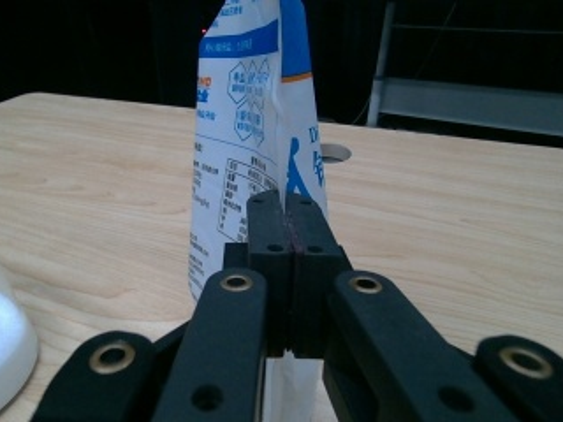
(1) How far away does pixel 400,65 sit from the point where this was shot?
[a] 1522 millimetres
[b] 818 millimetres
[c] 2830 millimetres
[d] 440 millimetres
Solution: a
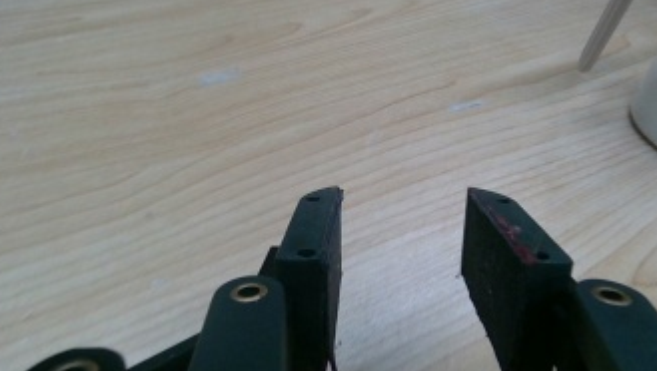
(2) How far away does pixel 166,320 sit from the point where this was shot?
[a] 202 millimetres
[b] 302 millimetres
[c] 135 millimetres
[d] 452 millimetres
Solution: c
